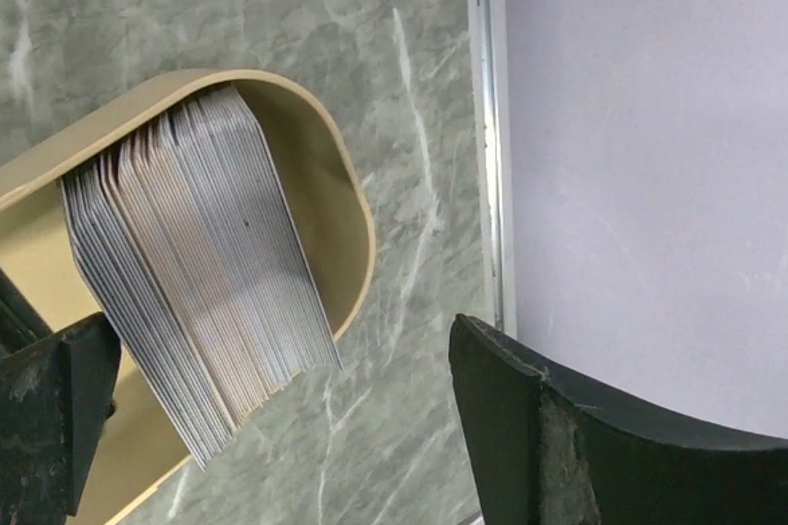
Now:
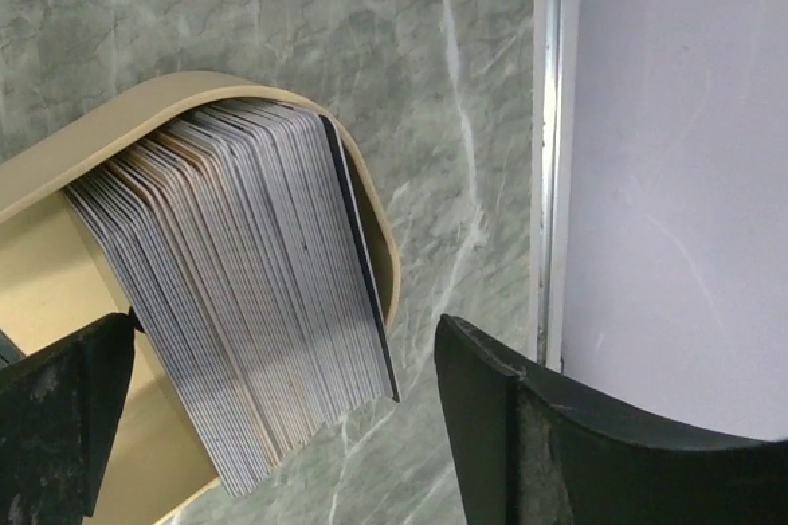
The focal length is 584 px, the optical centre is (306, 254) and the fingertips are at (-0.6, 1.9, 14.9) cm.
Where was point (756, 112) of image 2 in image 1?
[657, 106]
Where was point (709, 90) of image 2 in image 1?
[618, 90]
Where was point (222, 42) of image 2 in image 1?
[214, 48]
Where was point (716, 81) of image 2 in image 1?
[622, 82]
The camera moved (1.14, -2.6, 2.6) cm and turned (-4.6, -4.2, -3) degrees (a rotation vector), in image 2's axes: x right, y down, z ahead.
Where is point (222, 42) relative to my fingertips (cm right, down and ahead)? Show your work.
Same point in image 1: (214, 48)
Lens distortion: small
With the camera's turn undone = (214, 48) rotated by (4.6, 4.2, 3) degrees = (268, -8)
Shift in y = -8 − 42 = -50 px
Pixels from centre = -8 − 254 = -262 px
Depth = (focal length × move down − pixels from centre × move ahead) / shift = (584 × (-2.6) − (-262) × 2.6) / (-50) = (-1518.4 − (-681.2)) / (-50) = -837.2 / (-50) = 16.7 cm
Right of the camera = (x − centre x) × depth / focal length = (222 − 306) × 16.7 / 584 = -2.4 cm
Down from the camera = (y − centre y) × depth / focal length = (42 − 254) × 16.7 / 584 = -6.1 cm
From the fingertips = (right, down, depth) − fingertips = (-2.4, -6.1, 16.7) − (-0.6, 1.9, 14.9) = (-1.8, -8.0, 1.8) cm
If I closed now, would that point be between the fingertips? no
